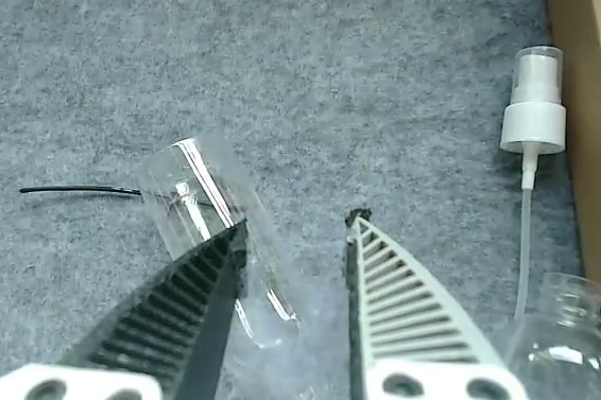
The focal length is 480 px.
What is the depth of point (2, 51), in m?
0.265
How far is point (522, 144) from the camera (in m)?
0.188
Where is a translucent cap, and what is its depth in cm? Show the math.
Position in the image: (538, 65)
Opposite edges: (536, 101), (537, 45)
Apparent size = √((537 − 536)² + (101 − 45)²) = 56 px
Real size ≈ 2.3 cm
Distance from the camera = focal length × real size / apparent size = 480 × 2.3 / 56 = 19.7 cm
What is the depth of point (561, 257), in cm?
18.9
